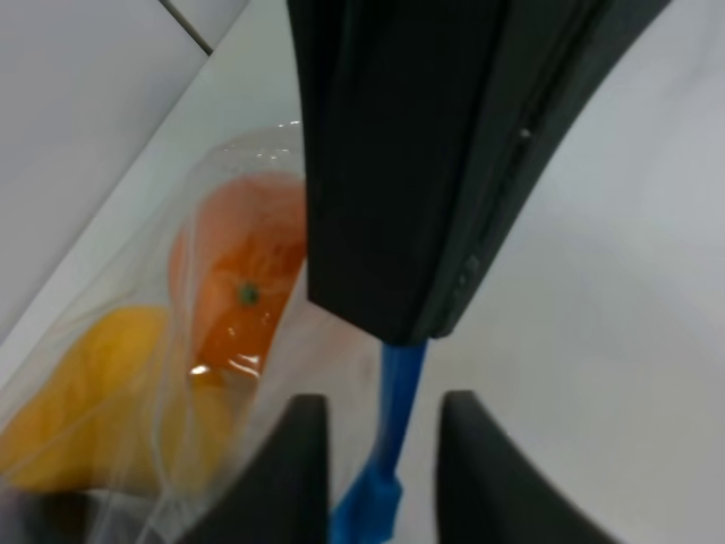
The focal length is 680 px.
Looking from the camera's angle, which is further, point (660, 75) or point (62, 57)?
point (62, 57)

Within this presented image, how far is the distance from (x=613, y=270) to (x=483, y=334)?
0.191 ft

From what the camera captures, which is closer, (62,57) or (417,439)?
(417,439)

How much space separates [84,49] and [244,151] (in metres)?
0.118

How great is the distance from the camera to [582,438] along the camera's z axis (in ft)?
0.831

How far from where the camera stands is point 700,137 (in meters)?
0.284

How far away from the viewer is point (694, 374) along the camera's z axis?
247 mm

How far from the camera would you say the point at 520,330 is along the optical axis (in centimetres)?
28.4

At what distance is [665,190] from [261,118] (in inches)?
9.59

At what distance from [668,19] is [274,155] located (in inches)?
8.55

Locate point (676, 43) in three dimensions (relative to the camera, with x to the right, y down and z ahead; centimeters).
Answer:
(13.7, -10.3, 30.8)

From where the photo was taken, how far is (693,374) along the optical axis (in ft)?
0.810

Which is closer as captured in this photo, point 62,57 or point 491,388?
point 491,388

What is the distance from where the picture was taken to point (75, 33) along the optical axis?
1.379ft

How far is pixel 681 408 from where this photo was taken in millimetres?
243

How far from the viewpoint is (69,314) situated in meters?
0.431

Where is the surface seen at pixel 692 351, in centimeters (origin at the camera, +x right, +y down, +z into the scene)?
(11.7, 2.7, 25.0)
